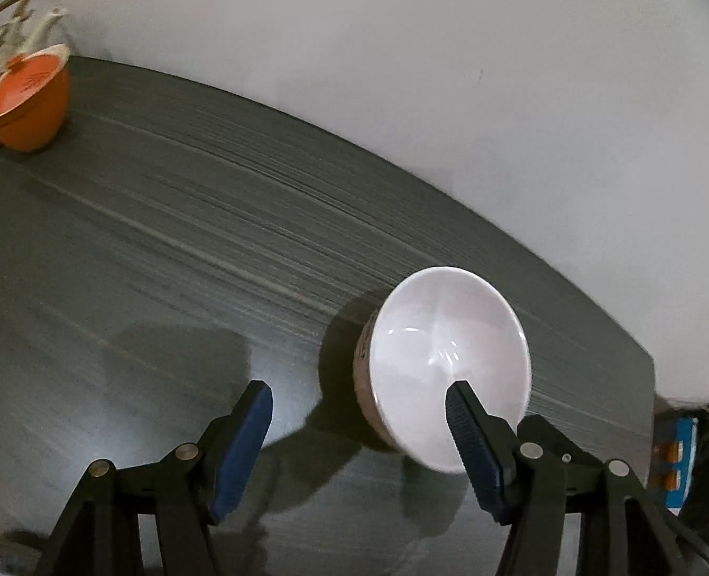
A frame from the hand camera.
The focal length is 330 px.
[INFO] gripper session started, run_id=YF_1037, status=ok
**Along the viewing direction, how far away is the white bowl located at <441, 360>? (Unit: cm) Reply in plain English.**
22.1 centimeters from the camera.

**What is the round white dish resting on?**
A dark grey tabletop

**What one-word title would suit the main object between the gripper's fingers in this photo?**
Bowl

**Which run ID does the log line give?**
YF_1037

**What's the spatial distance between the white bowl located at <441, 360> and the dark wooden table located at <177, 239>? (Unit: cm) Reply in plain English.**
Close to 20.2 centimeters.

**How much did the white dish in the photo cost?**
The photo doesn't show its price, so I can't tell.

